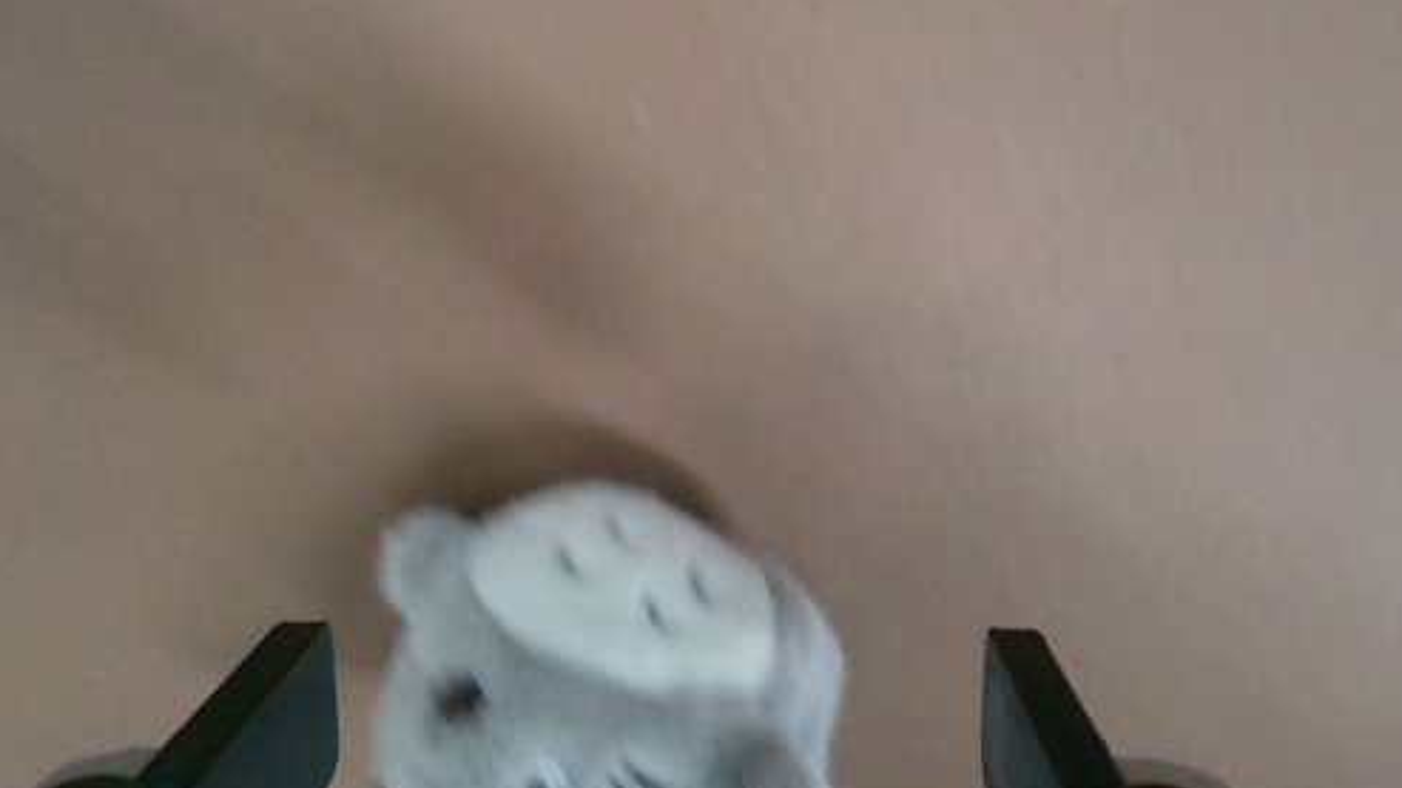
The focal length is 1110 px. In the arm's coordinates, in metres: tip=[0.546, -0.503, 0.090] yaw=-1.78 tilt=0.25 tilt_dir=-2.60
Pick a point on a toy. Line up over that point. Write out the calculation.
Toy: pixel (592, 718)
Where the gripper would land: (629, 532)
Gap right in the picture ≈ -0.010 m
Gap up in the picture ≈ -0.022 m
Picture right, in the arm's axes = (cos(yaw), sin(yaw)) = (cos(-1.78), sin(-1.78)) = (-0.208, -0.978)
Picture up, in the arm's axes = (-sin(yaw), cos(yaw)) = (0.978, -0.208)
Move = gap right · picture right + gap up · picture up = -0.010 · (-0.208, -0.978) + (-0.022) · (0.978, -0.208) = (-0.019, 0.014) m
New position = tip + move = (0.546, -0.503) + (-0.019, 0.014) = (0.527, -0.489) m
Distance to move = √((-0.019)² + 0.014²) = 0.024 m
Lined up before the move (within 0.02 m)? 0.024 ≥ 0.02, so no
